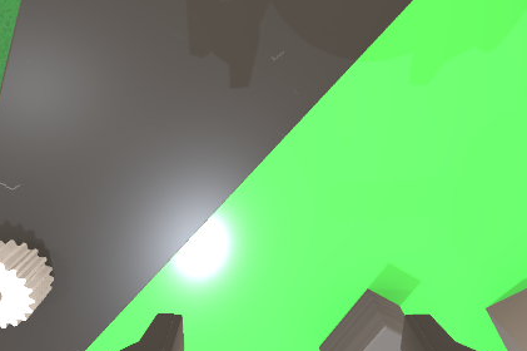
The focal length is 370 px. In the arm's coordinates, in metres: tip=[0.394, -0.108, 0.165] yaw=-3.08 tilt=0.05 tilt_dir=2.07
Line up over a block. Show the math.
Block: at (367, 334)
Spot straight below the gripper: (273, 204)
Gap right in the picture ≈ 0.050 m
Gap up in the picture ≈ -0.066 m
Picture right, in the arm's axes = (cos(yaw), sin(yaw)) = (cos(-3.08), sin(-3.08)) = (-0.998, -0.062)
Picture up, in the arm's axes = (-sin(yaw), cos(yaw)) = (0.062, -0.998)
Move = gap right × picture right + gap up × picture up = 0.050 × (-0.998, -0.062) + (-0.066) × (0.062, -0.998) = (-0.054, 0.063) m
Goal = tip + move = (0.394, -0.108) + (-0.054, 0.063) = (0.340, -0.045) m
Distance to move = √((-0.054)² + 0.063²) = 0.083 m
Already lined up (within 0.02 m)? 0.083 ≥ 0.02, so no
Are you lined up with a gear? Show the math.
Gear: at (6, 275)
Spot straight below the gripper: (273, 204)
Gap right in the picture ≈ -0.141 m
Gap up in the picture ≈ -0.029 m
Picture right, in the arm's axes = (cos(yaw), sin(yaw)) = (cos(-3.08), sin(-3.08)) = (-0.998, -0.062)
Picture up, in the arm's axes = (-sin(yaw), cos(yaw)) = (0.062, -0.998)
Move = gap right × picture right + gap up × picture up = -0.141 × (-0.998, -0.062) + (-0.029) × (0.062, -0.998) = (0.139, 0.038) m
Goal = tip + move = (0.394, -0.108) + (0.139, 0.038) = (0.533, -0.070) m
Distance to move = √(0.139² + 0.038²) = 0.144 m
Lined up (within 0.02 m)? 0.144 ≥ 0.02, so no
